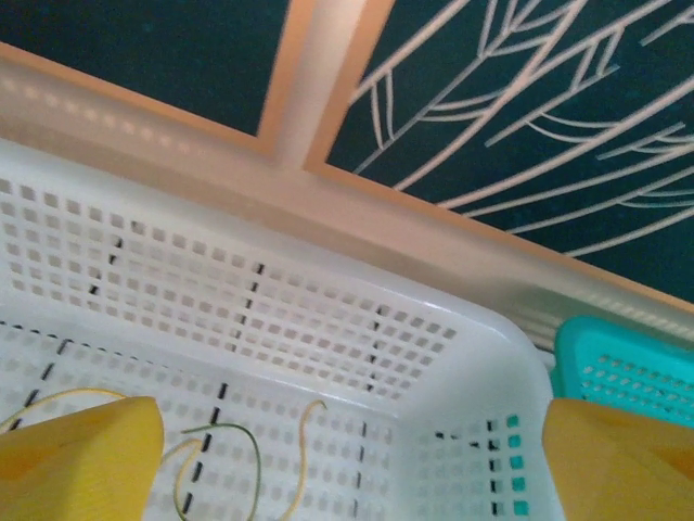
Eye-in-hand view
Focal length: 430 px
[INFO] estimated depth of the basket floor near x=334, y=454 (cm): 27.1
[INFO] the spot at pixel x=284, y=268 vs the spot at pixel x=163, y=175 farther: spot at pixel x=163, y=175
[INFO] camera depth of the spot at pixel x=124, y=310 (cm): 25.7
